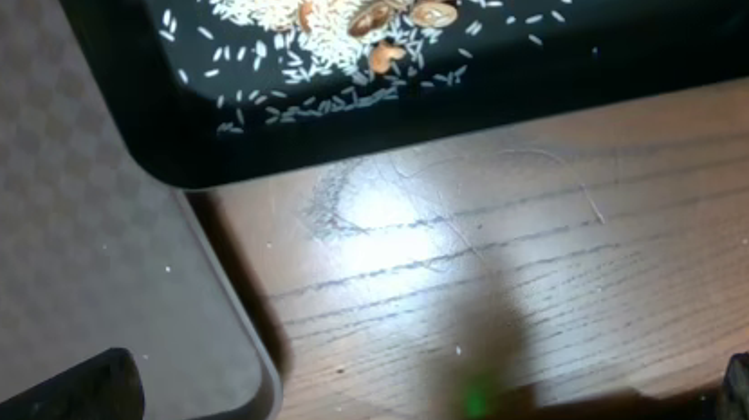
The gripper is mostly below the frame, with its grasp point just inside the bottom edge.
Q1. tcp to the black tray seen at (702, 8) along the approach axis, how far
I need it in millimeters.
A1. 179

Q2. In the image from the wrist camera, what shift lines the gripper up on the black tray (millimeters)? Use signs: + is left and up.
A2. [-115, 39]

